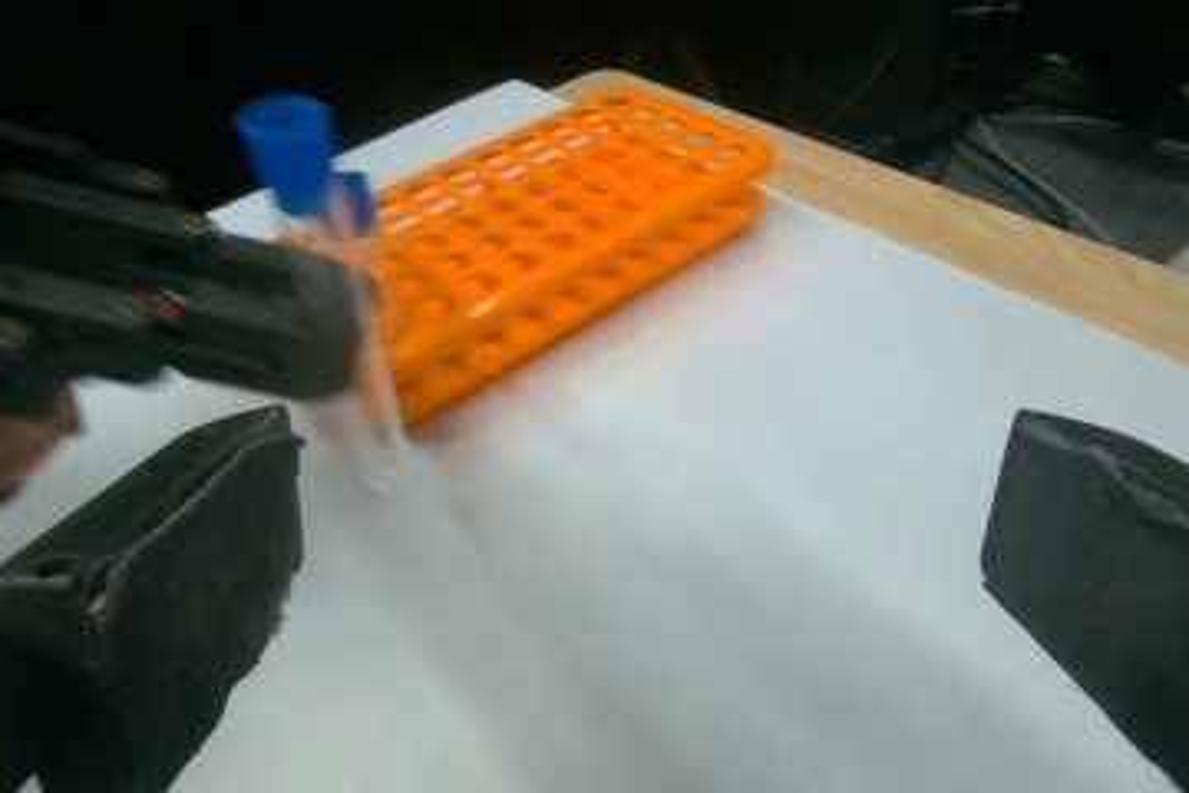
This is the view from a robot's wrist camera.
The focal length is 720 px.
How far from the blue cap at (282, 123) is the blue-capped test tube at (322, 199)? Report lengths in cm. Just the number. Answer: 1.5
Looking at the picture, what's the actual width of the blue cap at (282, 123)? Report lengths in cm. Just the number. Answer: 1.6
